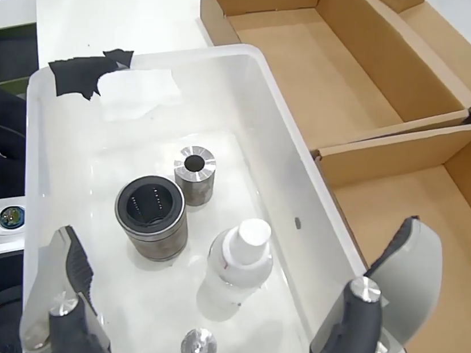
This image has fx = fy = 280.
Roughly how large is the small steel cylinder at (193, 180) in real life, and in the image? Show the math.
Physical size ≈ 6.0 cm
Opposite edges: (192, 207), (196, 146)
Size in the image = √((196 − 192)² + (207 − 146)²) = 61 px
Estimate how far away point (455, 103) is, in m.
0.288
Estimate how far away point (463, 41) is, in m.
0.445
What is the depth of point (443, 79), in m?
0.302
